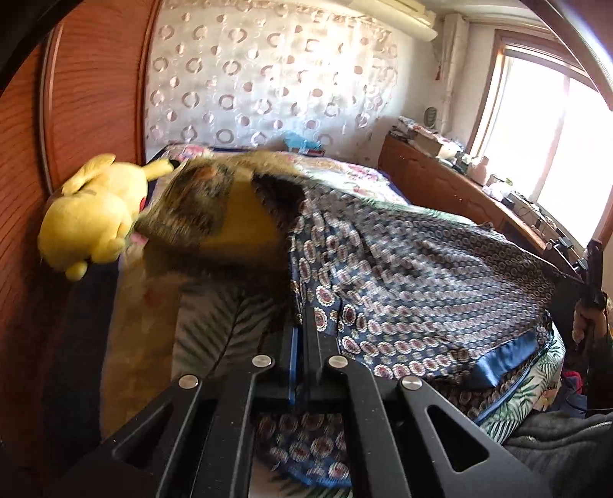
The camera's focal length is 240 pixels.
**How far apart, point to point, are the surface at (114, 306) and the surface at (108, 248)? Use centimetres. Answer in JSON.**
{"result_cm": 12.0}

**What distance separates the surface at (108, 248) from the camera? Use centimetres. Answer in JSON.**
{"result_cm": 36.1}

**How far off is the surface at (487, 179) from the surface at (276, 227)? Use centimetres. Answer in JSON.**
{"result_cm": 190.3}

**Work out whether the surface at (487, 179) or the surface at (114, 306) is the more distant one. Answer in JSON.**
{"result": "surface at (487, 179)"}

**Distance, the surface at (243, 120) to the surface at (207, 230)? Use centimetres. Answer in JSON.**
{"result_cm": 187.2}

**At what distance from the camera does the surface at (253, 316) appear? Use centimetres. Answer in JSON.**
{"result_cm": 19.5}

